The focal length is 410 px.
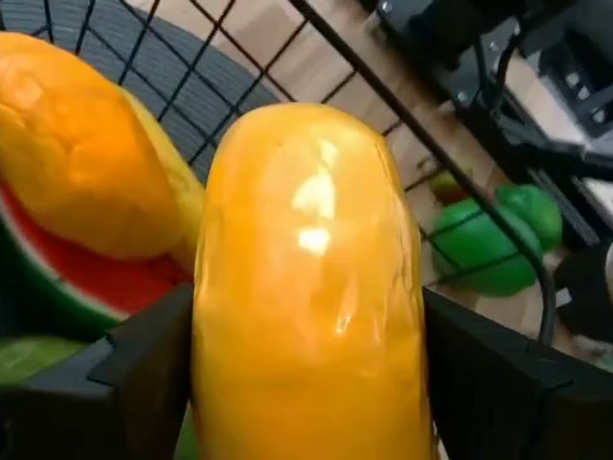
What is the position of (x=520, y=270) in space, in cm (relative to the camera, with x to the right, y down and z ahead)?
(15.6, 3.0, 31.6)

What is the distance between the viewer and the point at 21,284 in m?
0.168

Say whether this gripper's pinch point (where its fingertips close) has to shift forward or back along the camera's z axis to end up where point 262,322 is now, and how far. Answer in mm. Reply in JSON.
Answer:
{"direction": "back", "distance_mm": 33}

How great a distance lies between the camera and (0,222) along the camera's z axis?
155 mm

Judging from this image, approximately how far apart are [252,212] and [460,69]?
378 mm

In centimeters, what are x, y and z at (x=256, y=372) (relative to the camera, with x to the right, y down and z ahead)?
(-0.9, 2.6, 7.5)

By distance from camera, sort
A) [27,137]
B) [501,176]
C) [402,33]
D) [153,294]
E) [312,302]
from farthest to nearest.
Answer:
[501,176], [402,33], [153,294], [27,137], [312,302]

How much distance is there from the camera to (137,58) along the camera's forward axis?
256 mm

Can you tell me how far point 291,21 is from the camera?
13.36 inches

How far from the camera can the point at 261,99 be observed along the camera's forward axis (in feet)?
0.980

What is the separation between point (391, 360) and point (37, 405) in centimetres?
5.8

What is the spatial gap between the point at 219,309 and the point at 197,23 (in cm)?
27.2

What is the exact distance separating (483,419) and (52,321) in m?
0.174

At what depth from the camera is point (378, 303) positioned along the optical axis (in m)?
0.079

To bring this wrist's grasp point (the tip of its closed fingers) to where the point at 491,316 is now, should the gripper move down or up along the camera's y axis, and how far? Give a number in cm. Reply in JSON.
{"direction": "down", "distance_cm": 5.4}

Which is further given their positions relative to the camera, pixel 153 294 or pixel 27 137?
pixel 153 294

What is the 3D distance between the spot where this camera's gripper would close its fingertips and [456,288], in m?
0.267

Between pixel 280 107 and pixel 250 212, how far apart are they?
0.097ft

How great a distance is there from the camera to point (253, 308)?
3.04 inches

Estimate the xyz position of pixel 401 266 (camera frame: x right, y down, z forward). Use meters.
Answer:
(0.019, 0.007, 0.084)

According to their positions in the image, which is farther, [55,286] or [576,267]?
[576,267]

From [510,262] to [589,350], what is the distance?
0.184 meters

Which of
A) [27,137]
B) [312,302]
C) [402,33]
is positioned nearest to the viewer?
[312,302]

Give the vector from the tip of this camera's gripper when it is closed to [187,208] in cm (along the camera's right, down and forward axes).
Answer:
(-5.8, -3.0, 8.3)

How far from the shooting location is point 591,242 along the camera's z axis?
0.444 m

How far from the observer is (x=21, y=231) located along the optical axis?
157 millimetres
